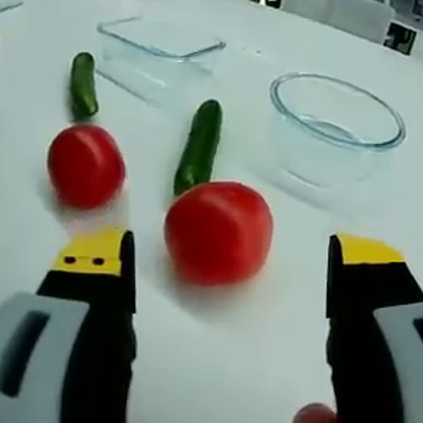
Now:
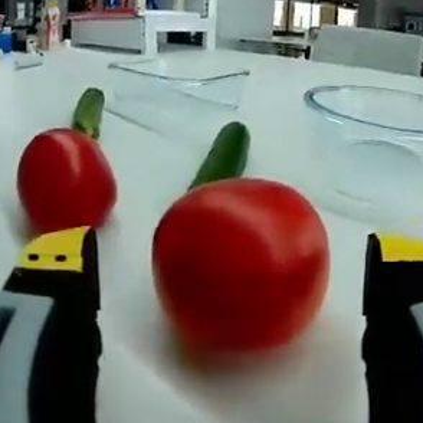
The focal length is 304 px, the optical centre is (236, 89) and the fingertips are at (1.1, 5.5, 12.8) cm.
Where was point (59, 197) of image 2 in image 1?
[86, 185]
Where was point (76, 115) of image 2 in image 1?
[73, 85]
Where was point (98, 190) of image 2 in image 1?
[114, 174]
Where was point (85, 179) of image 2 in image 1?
[105, 168]
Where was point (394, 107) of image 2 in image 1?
[345, 105]
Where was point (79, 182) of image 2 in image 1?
[101, 171]
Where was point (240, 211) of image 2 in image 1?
[223, 211]
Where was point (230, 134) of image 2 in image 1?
[207, 113]
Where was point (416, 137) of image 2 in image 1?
[354, 145]
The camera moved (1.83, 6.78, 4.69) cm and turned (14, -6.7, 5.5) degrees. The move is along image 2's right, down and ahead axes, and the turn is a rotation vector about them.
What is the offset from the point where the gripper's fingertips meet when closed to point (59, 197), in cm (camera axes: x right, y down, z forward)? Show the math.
In image 1: (86, 185)
Lens distortion: large, but it has little effect on this depth
With the camera's turn undone = (86, 185) rotated by (-14, 6.7, -5.5) degrees = (127, 282)
Disparity in y = 282 - 197 = 85 px
Pixels from centre = 282 - 89 = 193 px
Depth = (focal length · move down - pixels from centre · move ahead) / disparity = (304 · 6.78 - 193 · 4.69) / 85 = (2061.12 - 905.17) / 85 = 1155.95 / 85 = 13.6 cm
Right of the camera ≈ -9.5 cm
Down from the camera ≈ 5.8 cm
From the fingertips = (right, down, depth) - fingertips = (-9.5, 5.8, 13.6) - (1.1, 5.5, 12.8) = (-10.6, 0.3, 0.8) cm
Between the fingers? no
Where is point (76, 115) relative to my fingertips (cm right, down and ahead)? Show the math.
In image 1: (73, 85)
Lens distortion: large, but it has little effect on this depth
With the camera's turn undone = (73, 85) rotated by (-14, 6.7, -5.5) degrees = (116, 173)
Disparity in y = 173 - 115 = 58 px
Pixels from centre = 173 - 89 = 84 px
Depth = (focal length · move down - pixels from centre · move ahead) / disparity = (304 · 6.78 - 84 · 4.69) / 58 = (2061.12 - 393.96) / 58 = 1667.16 / 58 = 28.7 cm
Right of the camera ≈ -16.7 cm
Down from the camera ≈ 2.8 cm
From the fingertips = (right, down, depth) - fingertips = (-16.7, 2.8, 28.7) - (1.1, 5.5, 12.8) = (-17.8, -2.7, 15.9) cm
Between the fingers? no
